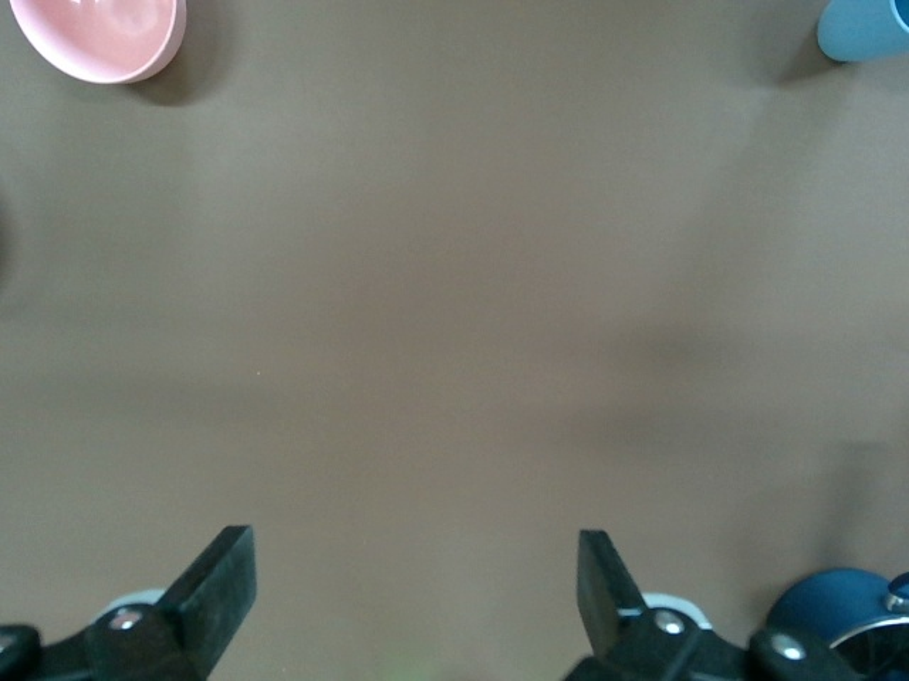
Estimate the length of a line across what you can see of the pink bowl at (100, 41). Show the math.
Real size ≈ 12.1 cm
Edges: (30, 41), (181, 41)
Size in pixels = 181 − 30 = 151 px
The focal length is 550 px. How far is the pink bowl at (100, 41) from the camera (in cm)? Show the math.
Depth = focal length × real size ÷ size in pixels = 550 × 12.1 ÷ 151 = 44.1 cm
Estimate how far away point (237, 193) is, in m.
0.520
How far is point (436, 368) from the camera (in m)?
0.552
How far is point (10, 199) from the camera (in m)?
0.529
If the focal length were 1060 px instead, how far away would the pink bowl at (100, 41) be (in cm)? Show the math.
Depth = focal length × real size ÷ size in pixels = 1060 × 12.1 ÷ 151 = 84.9 cm
